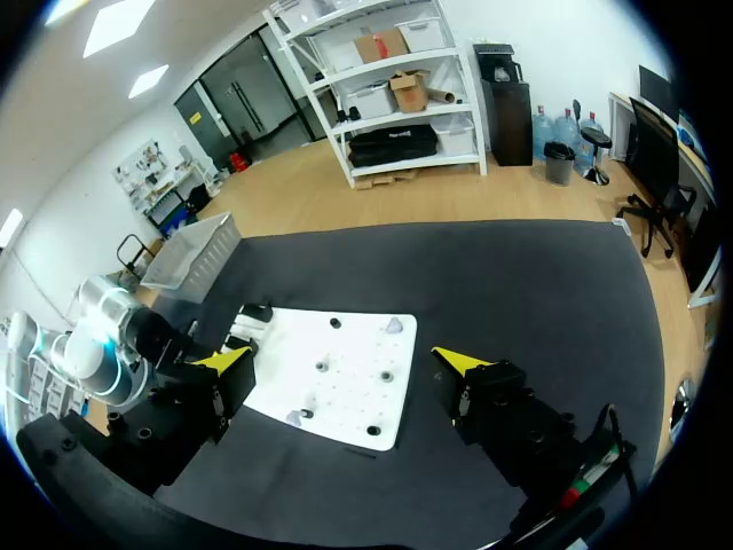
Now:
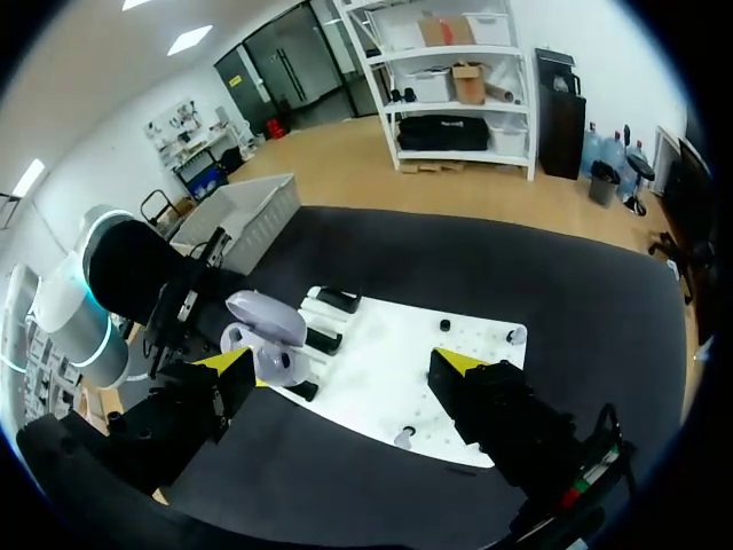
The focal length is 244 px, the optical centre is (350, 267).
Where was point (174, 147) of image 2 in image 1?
[143, 190]
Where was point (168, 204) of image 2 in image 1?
[143, 247]
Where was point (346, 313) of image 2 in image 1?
[265, 323]
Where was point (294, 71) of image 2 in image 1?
[250, 103]
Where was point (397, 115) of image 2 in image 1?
[347, 134]
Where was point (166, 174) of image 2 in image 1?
[138, 218]
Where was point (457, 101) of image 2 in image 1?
[400, 112]
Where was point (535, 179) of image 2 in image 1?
[488, 172]
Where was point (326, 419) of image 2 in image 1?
[252, 411]
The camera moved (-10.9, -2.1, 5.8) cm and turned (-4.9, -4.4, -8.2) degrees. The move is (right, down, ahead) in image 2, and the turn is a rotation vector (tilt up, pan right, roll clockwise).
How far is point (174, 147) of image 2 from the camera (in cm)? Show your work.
Same point in image 1: (143, 190)
Lens distortion: too large to triangulate
Depth by eye: about 279.7 cm
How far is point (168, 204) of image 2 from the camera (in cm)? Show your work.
Same point in image 1: (143, 247)
Lens distortion: too large to triangulate
Depth by eye: about 259.1 cm
